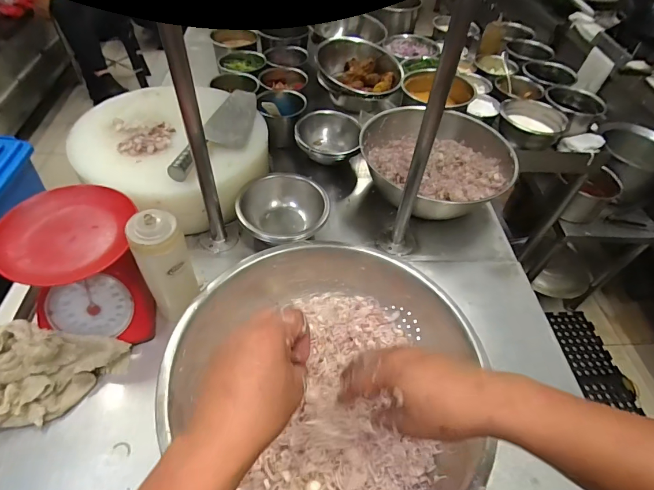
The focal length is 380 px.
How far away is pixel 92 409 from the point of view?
497 millimetres

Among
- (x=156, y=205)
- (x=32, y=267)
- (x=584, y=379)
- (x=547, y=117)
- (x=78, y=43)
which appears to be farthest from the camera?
(x=78, y=43)

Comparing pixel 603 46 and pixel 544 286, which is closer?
pixel 544 286

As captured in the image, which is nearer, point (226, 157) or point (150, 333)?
point (150, 333)

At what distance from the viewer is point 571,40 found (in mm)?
1893

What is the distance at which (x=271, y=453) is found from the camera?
1.335ft

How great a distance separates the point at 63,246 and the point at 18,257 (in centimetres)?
4.7

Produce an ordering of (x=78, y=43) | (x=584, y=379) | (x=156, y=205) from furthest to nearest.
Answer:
(x=78, y=43)
(x=584, y=379)
(x=156, y=205)

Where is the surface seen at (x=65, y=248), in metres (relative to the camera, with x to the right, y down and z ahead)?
(-0.333, 0.005, 0.485)

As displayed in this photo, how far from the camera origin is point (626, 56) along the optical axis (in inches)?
64.27

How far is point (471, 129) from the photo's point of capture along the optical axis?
0.855 m

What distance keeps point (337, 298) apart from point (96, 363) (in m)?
0.338

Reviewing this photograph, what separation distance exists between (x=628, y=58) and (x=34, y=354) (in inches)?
87.17

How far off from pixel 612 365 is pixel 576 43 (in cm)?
151.3

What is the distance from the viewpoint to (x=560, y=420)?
274 millimetres

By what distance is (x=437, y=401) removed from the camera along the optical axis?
29.5cm

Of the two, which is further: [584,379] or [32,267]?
[584,379]

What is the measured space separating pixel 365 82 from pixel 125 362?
865mm

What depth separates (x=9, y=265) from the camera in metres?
0.440

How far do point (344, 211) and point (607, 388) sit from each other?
138.9cm

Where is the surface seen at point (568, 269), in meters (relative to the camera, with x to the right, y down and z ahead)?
(0.960, 0.098, 1.516)

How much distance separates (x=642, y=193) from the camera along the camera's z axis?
1389 millimetres

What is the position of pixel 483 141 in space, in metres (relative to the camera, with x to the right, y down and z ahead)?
(0.345, -0.227, 0.837)
